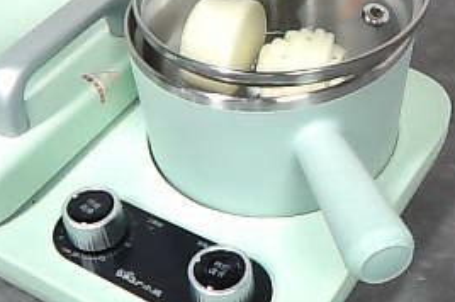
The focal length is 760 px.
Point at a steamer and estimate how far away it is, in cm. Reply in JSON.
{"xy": [233, 150], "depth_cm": 39.2}
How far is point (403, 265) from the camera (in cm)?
33.6
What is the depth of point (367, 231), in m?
0.328
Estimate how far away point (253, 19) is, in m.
0.431
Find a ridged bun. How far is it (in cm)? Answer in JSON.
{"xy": [301, 53], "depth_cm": 42.2}
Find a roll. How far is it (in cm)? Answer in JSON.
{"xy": [219, 27], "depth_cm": 42.9}
